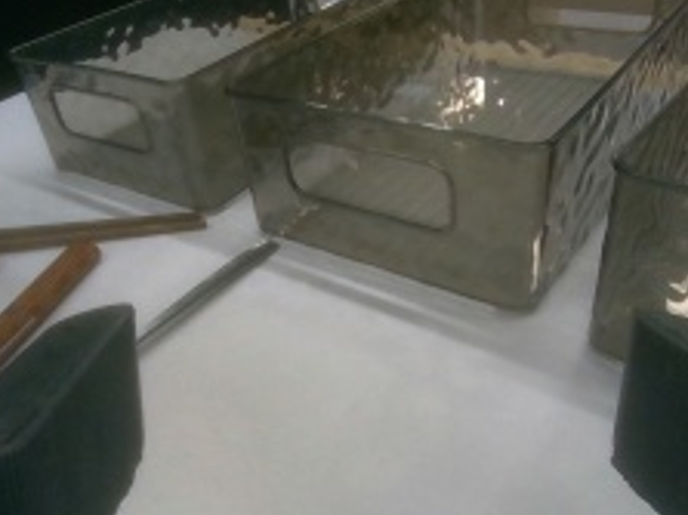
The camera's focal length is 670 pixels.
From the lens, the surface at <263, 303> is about 12 in away.
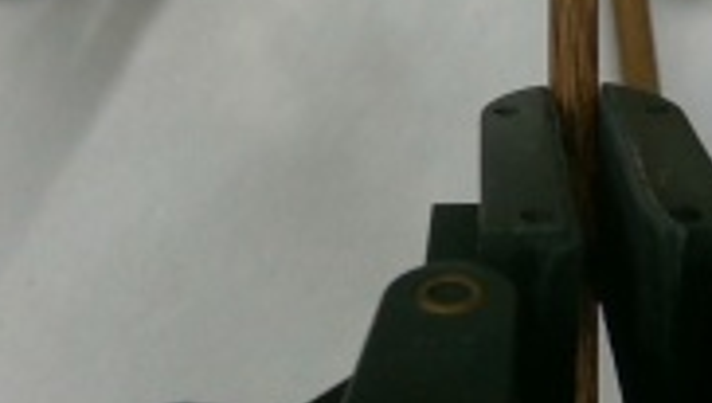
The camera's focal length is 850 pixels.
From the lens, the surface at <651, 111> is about 4 in away.
